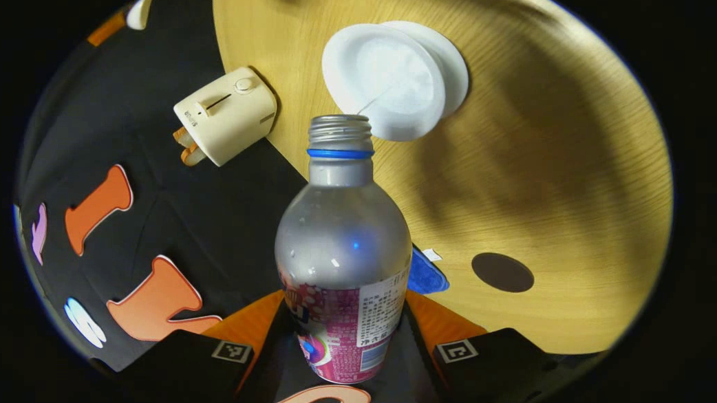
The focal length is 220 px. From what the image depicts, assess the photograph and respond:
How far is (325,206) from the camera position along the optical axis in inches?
3.36

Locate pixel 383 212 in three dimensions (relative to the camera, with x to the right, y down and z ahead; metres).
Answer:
(0.010, 0.005, 0.091)

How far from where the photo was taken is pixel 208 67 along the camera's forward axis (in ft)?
1.199

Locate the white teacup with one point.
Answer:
(395, 78)

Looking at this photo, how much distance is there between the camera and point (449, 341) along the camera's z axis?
7.3cm

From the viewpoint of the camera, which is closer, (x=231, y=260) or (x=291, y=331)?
(x=291, y=331)

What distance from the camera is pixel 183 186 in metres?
0.356

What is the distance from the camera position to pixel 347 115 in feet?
0.285

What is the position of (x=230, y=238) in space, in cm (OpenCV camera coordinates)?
(-23.7, 8.0, 35.4)

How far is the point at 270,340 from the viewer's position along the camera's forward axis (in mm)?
75

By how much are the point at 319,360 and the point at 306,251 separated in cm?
8.5

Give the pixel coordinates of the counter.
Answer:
(557, 178)

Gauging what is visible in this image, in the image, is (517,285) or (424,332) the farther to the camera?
(517,285)

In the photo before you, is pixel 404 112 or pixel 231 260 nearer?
pixel 404 112

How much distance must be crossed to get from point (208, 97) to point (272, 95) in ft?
0.369

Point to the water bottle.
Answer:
(343, 254)

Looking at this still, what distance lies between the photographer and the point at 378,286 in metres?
0.083

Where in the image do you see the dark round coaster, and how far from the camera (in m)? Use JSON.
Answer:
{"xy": [503, 272], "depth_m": 0.244}

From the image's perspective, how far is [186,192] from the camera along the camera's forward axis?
352mm

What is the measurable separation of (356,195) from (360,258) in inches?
1.11

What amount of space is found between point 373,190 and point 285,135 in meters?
0.364
